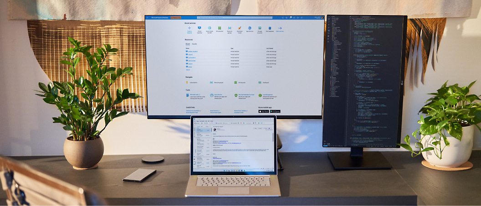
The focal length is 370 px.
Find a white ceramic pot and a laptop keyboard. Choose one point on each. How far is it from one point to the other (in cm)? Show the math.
White ceramic pot: pixel (452, 150), depth ≈ 146.1 cm
Laptop keyboard: pixel (233, 181), depth ≈ 134.4 cm
Gap in the image plane ≈ 86.4 cm
Depth gap = 146.1 − 134.4 = 11.7 cm
Straight-line distance = √(gap in the image plane² + depth gap²) = √(86.4² + 11.7²) = 87.2 cm
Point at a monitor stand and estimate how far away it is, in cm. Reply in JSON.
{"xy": [359, 160], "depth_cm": 157.5}
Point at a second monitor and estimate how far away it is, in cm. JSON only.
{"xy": [364, 84], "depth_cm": 153.8}
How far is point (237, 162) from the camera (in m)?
1.41
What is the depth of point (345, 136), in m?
1.57
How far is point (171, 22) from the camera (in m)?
1.53
